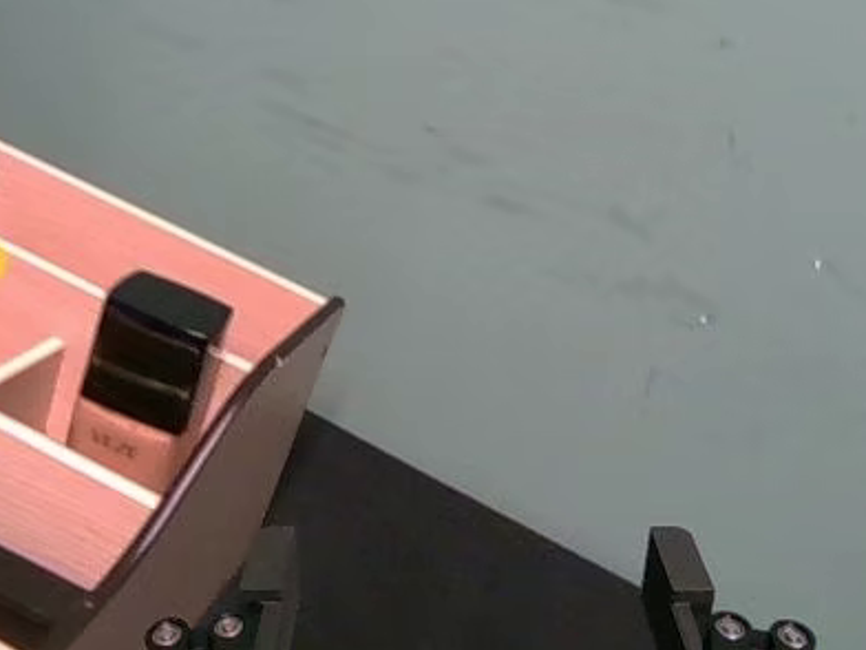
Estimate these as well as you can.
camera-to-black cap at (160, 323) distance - 27.5 cm
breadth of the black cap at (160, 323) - 3.6 cm
